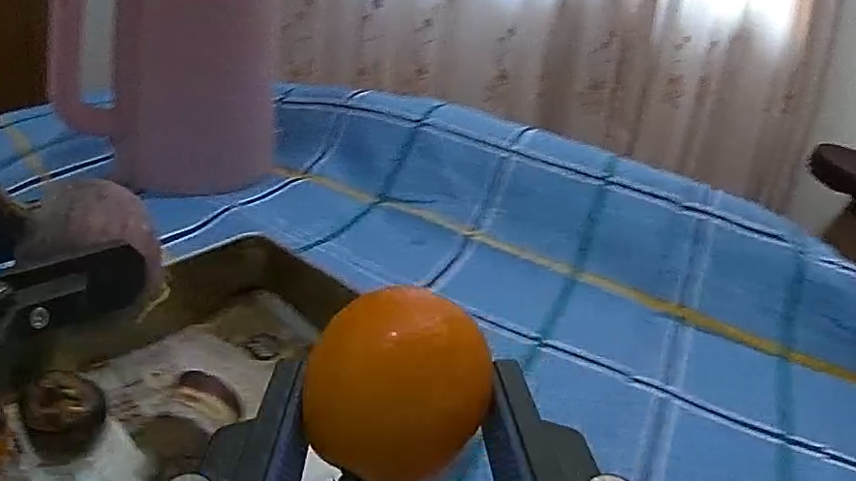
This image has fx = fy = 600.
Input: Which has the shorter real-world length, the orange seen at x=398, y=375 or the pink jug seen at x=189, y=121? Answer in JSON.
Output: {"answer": "orange"}
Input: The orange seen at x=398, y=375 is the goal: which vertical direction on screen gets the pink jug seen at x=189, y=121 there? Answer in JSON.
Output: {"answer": "down"}
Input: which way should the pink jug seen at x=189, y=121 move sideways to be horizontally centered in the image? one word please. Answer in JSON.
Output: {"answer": "right"}
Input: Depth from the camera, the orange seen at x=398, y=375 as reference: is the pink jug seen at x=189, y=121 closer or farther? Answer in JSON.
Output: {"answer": "farther"}
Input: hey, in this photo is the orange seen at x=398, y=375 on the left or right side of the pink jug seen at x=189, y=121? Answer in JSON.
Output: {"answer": "right"}
